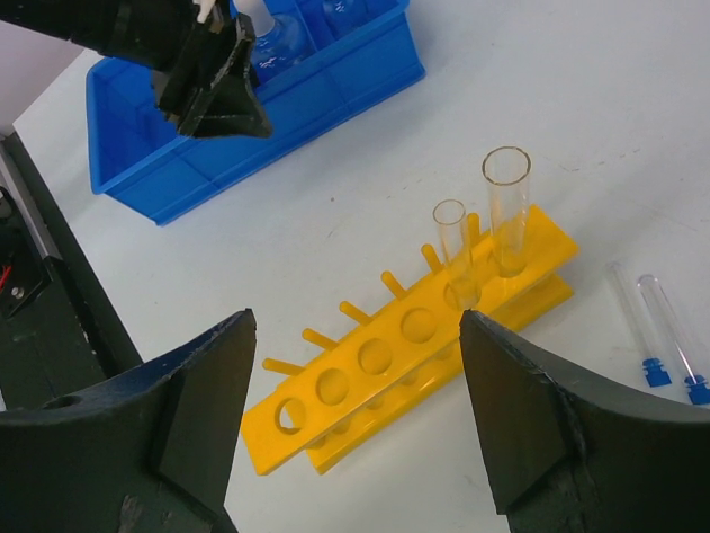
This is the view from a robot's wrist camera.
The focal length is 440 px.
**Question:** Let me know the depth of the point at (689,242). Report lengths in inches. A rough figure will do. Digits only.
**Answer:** 12

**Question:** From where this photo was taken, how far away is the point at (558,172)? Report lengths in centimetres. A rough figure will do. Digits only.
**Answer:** 36

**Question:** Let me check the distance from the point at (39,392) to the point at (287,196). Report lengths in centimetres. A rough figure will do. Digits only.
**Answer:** 34

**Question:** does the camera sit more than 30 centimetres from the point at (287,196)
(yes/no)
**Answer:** yes

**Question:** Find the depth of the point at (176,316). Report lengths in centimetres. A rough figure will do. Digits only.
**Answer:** 45

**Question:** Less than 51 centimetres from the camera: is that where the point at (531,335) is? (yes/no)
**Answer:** yes

